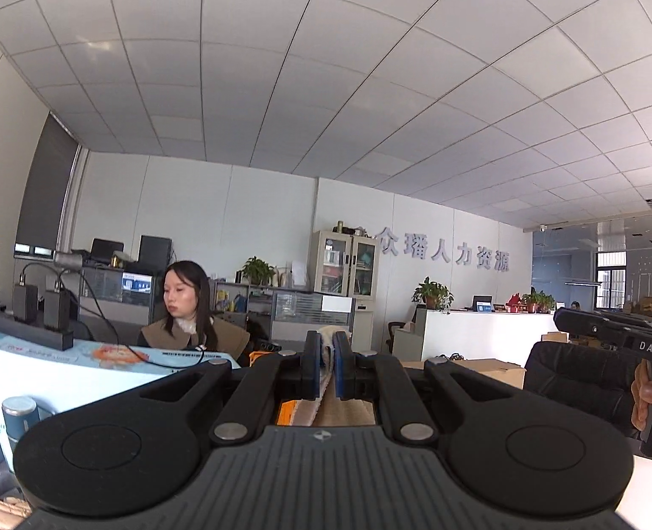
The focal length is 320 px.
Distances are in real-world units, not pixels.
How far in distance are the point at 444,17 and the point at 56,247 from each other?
15.371 ft

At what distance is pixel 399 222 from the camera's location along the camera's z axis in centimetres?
466.3

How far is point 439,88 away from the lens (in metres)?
2.014

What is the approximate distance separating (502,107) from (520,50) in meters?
0.713

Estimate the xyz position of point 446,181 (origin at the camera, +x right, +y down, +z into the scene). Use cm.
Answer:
(160.1, -109.9, 390.1)

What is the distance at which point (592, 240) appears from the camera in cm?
440.7

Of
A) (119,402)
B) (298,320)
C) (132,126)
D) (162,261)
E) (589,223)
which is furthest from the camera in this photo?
(589,223)

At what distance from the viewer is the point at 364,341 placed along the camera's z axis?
12.933 feet

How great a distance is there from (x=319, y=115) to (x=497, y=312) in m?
2.847

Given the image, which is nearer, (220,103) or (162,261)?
(220,103)

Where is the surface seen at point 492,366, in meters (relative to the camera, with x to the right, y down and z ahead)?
(0.383, 0.233, 0.632)

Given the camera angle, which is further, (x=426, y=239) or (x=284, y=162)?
(x=426, y=239)

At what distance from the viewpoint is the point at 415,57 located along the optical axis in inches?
67.86

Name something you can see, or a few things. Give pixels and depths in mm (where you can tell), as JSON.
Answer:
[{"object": "woman", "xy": [183, 313], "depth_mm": 1100}, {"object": "quilted garment", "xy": [4, 512]}, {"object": "light blue box", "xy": [89, 368], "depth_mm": 354}]

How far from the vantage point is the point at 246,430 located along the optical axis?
0.060m

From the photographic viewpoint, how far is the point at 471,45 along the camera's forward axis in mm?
1471

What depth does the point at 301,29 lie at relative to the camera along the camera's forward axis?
5.116 feet

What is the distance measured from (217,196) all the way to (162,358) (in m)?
3.856
